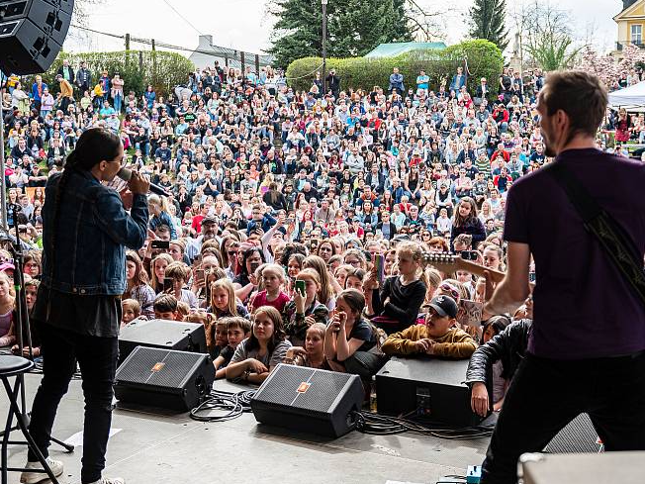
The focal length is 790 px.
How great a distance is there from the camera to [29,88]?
2277 cm

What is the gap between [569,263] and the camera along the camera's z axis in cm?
190

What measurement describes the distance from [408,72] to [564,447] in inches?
917

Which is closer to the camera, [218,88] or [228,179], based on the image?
[228,179]

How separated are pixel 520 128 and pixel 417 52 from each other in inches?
290

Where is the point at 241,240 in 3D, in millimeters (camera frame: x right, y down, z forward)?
(-849, -21, 8403)

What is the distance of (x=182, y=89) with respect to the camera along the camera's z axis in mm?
23727

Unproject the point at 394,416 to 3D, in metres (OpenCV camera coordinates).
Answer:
(0.39, 0.95, 4.32)

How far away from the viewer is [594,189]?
188cm

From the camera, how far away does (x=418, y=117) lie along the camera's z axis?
66.9 ft

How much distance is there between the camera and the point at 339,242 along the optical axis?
9.12 meters

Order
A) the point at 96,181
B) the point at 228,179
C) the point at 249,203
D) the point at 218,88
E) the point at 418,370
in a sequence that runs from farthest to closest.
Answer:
the point at 218,88 > the point at 228,179 > the point at 249,203 > the point at 418,370 > the point at 96,181

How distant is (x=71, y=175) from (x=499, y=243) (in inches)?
227

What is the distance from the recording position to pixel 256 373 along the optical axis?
5.05 meters

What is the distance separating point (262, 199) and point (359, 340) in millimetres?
11280

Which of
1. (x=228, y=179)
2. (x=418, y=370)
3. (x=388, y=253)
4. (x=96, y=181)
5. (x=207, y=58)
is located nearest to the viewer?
(x=96, y=181)

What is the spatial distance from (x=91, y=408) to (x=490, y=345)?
168 cm

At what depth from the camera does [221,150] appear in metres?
19.5

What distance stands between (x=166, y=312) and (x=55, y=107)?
58.0 feet

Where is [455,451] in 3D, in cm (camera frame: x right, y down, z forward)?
(64, 101, 380)

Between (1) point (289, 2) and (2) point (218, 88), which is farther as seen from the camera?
(1) point (289, 2)

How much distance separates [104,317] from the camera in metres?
3.01

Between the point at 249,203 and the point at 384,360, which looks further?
the point at 249,203
